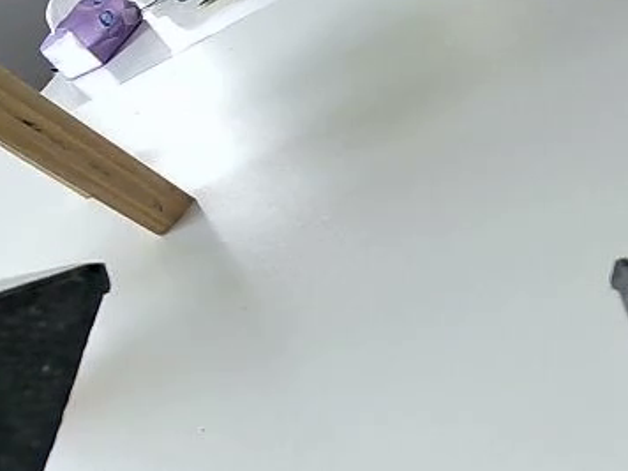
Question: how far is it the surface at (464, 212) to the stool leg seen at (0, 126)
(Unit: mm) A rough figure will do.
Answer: 246

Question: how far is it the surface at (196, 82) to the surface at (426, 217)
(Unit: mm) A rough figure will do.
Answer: 362

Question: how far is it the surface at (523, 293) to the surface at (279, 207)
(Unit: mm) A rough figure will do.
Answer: 166

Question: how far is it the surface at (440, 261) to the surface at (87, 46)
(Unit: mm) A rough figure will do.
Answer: 709

